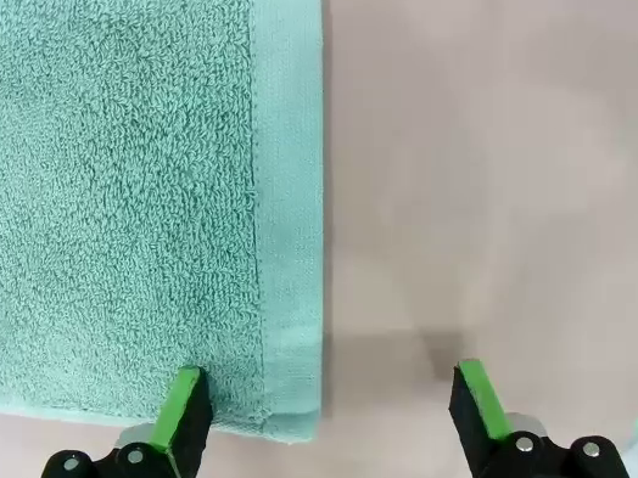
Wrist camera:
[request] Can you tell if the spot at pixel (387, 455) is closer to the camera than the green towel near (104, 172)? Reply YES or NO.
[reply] NO
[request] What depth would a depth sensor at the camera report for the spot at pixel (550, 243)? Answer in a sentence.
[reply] Along the camera's viewing axis, the spot at pixel (550, 243) is 13.4 centimeters out.
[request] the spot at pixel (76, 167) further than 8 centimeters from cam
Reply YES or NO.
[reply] YES
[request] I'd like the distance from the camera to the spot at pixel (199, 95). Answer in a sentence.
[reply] The scene depth at the spot at pixel (199, 95) is 11.6 centimeters.
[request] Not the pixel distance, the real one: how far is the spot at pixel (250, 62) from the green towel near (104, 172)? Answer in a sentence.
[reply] The spot at pixel (250, 62) and the green towel near (104, 172) sit about 5.4 centimeters from each other.
